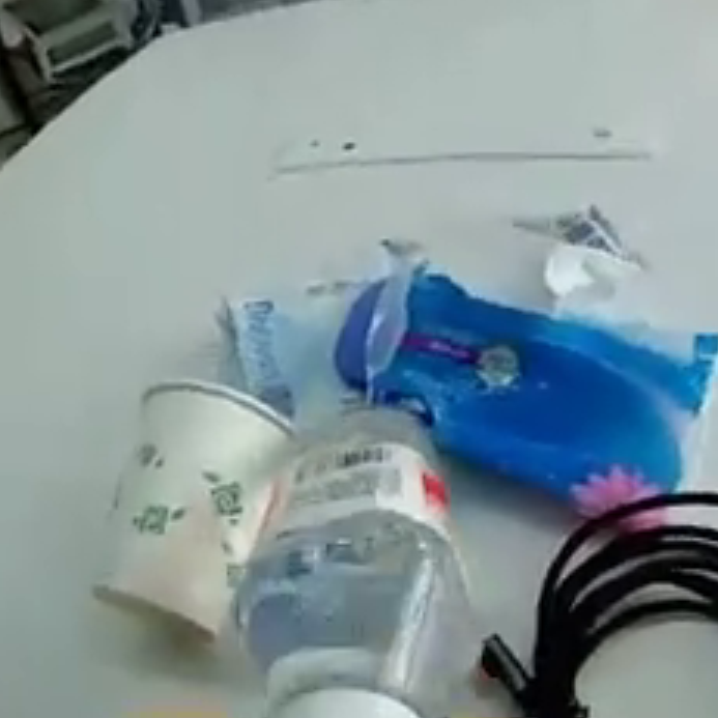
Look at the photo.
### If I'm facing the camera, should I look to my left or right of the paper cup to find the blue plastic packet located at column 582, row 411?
Left.

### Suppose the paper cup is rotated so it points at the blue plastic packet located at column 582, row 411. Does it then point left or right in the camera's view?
Right.

